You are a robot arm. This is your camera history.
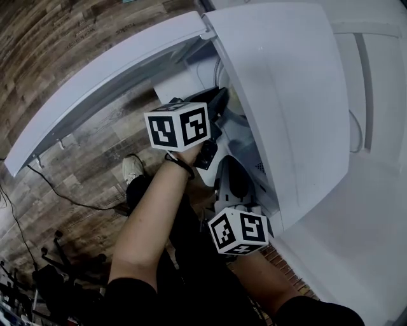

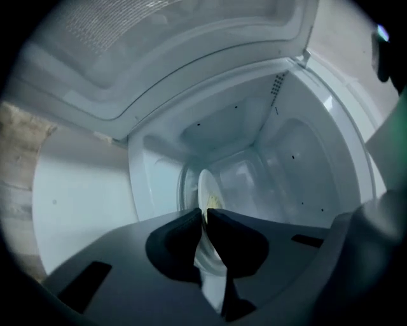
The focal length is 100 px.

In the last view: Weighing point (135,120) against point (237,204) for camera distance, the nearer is point (135,120).
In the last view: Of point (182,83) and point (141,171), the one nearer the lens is point (182,83).
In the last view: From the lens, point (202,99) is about 8.1 cm away.
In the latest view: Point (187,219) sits 7.5 cm from the camera.
